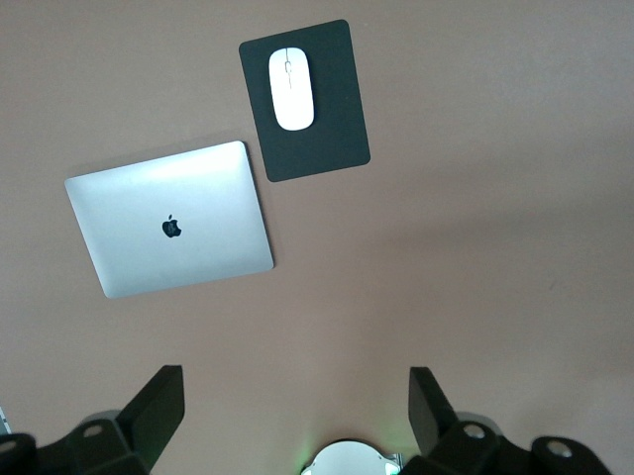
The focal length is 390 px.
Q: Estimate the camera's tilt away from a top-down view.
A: about 14°
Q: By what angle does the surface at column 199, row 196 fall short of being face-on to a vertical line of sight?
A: about 1°
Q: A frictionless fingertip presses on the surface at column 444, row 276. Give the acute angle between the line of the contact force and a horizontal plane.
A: about 90°
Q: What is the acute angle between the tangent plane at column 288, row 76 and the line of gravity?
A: about 89°
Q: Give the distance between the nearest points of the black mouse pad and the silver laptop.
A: about 21 mm
